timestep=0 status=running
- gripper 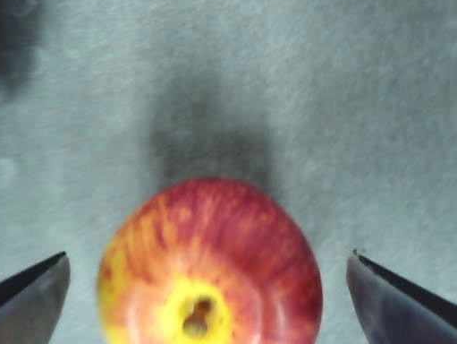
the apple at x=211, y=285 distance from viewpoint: 4in
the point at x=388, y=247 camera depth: 7in
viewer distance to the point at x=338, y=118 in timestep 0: 7in
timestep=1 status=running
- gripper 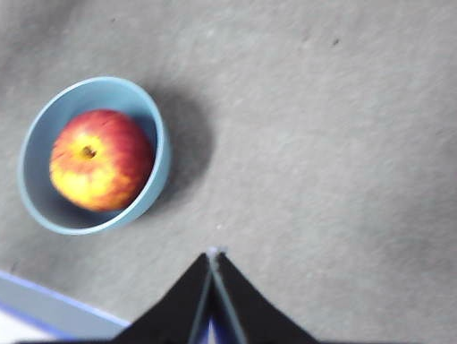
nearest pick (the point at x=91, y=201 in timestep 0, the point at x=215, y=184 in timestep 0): the point at x=215, y=184 in timestep 0
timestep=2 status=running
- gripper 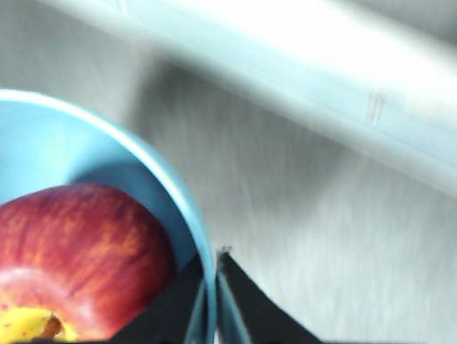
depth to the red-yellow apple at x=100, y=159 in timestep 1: 11in
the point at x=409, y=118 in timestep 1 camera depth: 12in
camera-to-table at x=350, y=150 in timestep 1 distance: 12in
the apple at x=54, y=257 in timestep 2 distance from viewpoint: 5in
